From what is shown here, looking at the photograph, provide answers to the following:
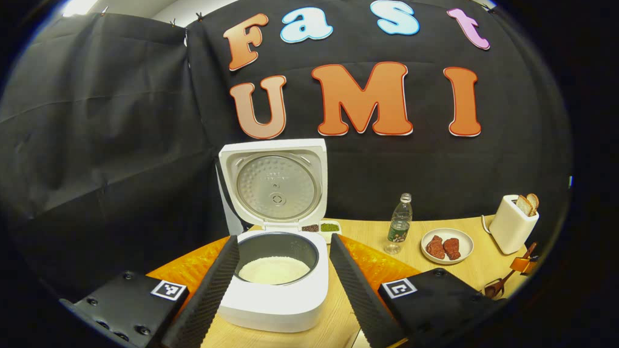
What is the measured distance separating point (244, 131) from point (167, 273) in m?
0.914

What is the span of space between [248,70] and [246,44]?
0.164 meters

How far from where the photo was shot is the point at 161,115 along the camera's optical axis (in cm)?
66.9

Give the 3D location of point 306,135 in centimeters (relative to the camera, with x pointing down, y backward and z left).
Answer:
(-17.6, -76.9, 1.1)

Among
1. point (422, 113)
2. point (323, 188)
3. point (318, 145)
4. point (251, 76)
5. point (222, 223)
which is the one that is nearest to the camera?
point (318, 145)

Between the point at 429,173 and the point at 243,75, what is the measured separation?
0.937 m

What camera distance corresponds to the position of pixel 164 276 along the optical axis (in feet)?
0.229

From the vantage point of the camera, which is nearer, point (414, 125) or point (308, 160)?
point (308, 160)

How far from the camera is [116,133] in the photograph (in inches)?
17.71

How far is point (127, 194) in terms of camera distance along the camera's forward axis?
50.2 cm

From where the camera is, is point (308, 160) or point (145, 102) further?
point (145, 102)

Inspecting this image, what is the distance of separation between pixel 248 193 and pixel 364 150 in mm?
457

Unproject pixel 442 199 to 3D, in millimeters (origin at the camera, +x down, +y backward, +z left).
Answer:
(124, -633, -533)

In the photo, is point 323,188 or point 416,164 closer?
point 323,188

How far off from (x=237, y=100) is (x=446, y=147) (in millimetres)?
947

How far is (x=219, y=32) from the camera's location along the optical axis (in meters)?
0.718

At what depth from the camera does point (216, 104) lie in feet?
2.943

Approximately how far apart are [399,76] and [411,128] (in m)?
0.213

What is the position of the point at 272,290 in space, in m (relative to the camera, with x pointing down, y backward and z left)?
(0.226, -0.269, 0.052)

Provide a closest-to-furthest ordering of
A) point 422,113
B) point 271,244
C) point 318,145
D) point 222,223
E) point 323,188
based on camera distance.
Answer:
1. point 318,145
2. point 323,188
3. point 271,244
4. point 422,113
5. point 222,223

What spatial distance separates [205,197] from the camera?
3.096 feet

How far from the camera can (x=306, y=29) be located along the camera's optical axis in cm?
58.8

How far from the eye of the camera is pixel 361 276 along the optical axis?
0.301 feet
